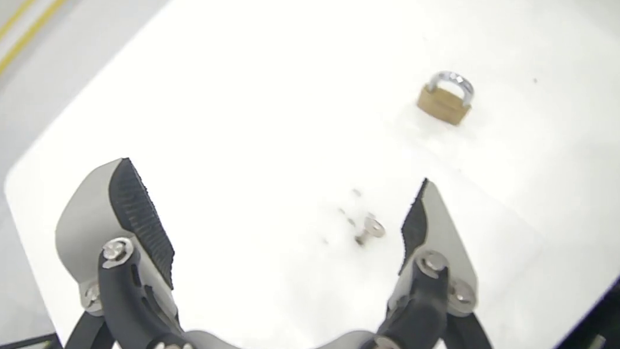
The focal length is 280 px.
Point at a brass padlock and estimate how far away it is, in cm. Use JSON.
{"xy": [437, 102], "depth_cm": 25.2}
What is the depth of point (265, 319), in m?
0.270
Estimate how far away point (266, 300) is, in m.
0.274
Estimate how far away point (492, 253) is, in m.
0.235
